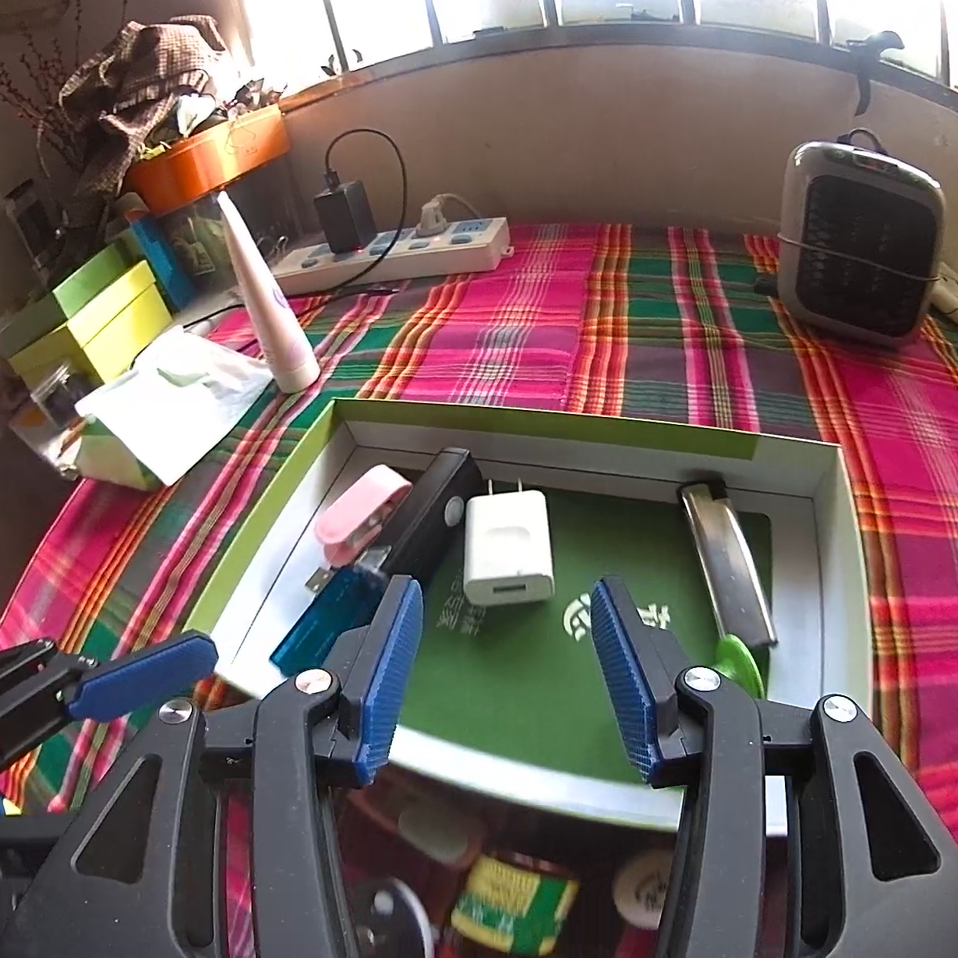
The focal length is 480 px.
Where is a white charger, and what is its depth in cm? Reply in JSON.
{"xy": [509, 545], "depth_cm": 17.7}
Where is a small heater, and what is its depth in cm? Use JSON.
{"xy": [859, 245], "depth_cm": 21.6}
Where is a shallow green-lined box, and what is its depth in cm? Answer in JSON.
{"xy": [840, 536], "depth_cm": 15.0}
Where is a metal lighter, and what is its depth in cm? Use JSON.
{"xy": [726, 560], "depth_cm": 16.7}
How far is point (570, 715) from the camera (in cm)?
15.0
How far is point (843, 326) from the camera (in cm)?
25.7
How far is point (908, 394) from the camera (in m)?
0.224
